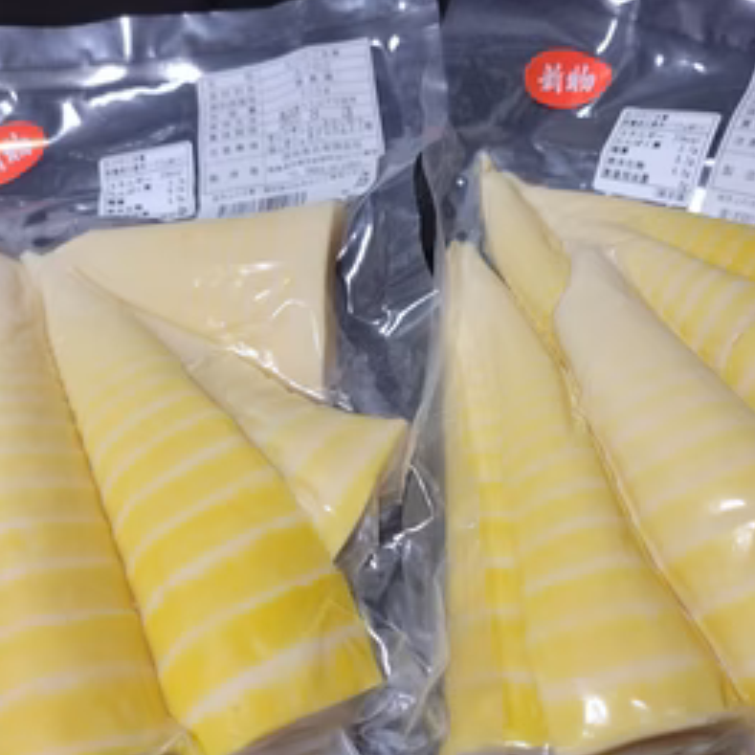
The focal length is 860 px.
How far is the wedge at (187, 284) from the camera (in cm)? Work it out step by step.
Edge pixels: (53, 251), (336, 251)
Real span ≈ 9.3 cm
Apparent span = 336 - 53 = 283 px
Depth = focal length × real span / apparent span = 860 × 9.3 / 283 = 28.3 cm
